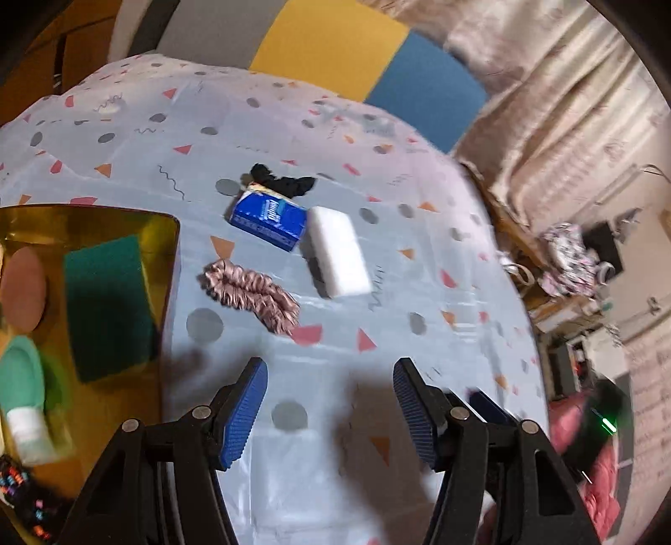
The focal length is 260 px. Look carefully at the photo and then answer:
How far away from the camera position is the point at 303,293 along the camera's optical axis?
9.74 inches

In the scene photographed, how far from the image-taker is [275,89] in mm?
526

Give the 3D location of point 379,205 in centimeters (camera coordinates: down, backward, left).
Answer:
(-14.1, -39.5, -8.1)

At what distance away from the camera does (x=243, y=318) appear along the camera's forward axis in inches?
8.08

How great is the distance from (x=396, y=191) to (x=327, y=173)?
0.437 feet

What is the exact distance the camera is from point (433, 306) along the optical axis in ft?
1.111

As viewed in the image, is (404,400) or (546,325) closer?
(404,400)

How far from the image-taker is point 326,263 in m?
0.247

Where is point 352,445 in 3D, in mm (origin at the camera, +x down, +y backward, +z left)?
(134, -196, -20)

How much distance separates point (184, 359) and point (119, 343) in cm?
5.5

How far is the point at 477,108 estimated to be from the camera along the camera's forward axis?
25.05 inches

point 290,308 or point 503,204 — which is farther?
point 503,204

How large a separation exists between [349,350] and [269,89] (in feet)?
2.216

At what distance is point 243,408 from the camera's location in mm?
84

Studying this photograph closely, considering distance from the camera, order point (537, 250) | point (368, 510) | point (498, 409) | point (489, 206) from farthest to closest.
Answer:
point (537, 250) → point (489, 206) → point (498, 409) → point (368, 510)

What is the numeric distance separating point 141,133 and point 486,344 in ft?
2.022

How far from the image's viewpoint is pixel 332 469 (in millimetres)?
178

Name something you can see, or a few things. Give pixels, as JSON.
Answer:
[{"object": "part-filled gold tray", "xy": [168, 268]}]
